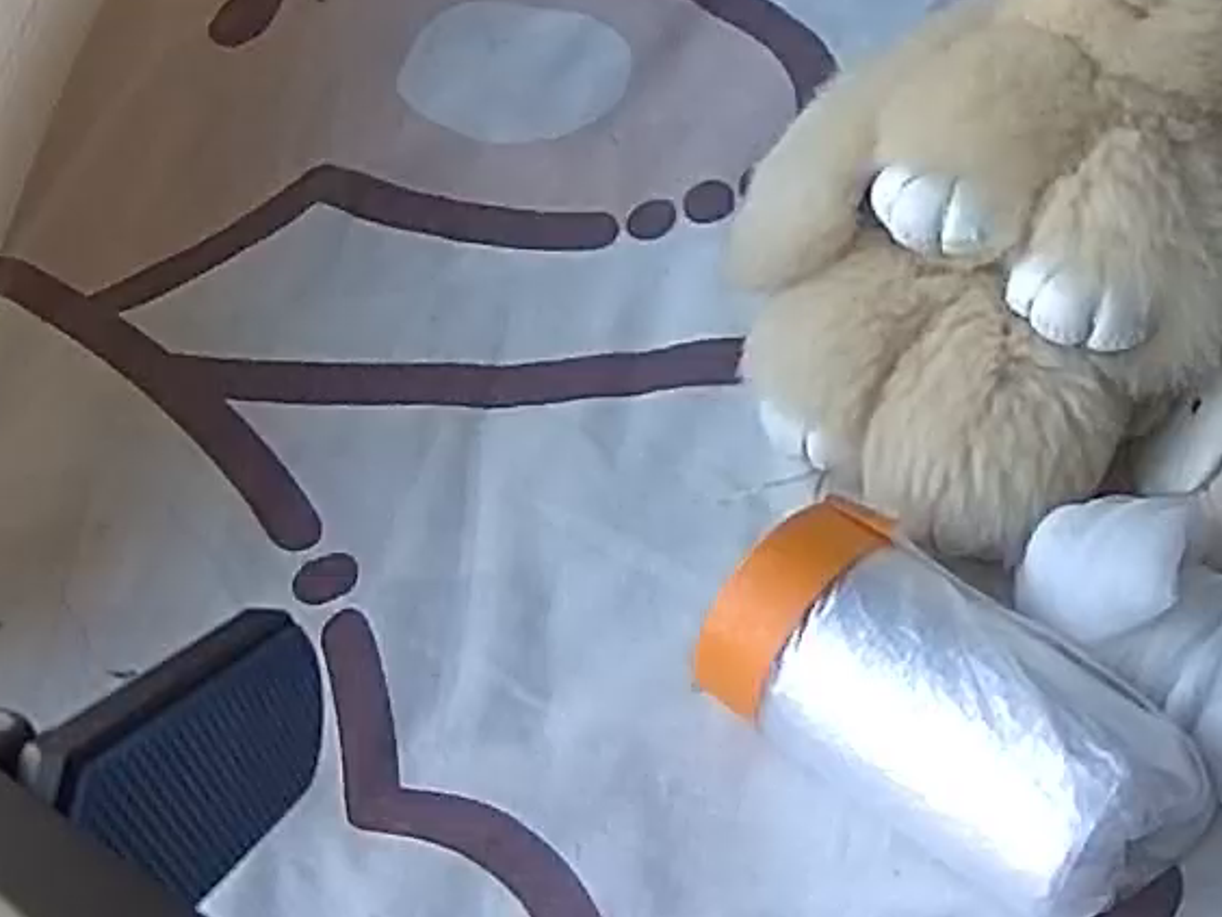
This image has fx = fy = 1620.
Where in the image can you see the plastic roll? Answer "skip" if you can't see it. Answer: 967,729
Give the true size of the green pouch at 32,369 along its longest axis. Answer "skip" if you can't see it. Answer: skip
Locate the beige plush rabbit with one point. Answer "skip" if you can't see it. Answer: 1064,209
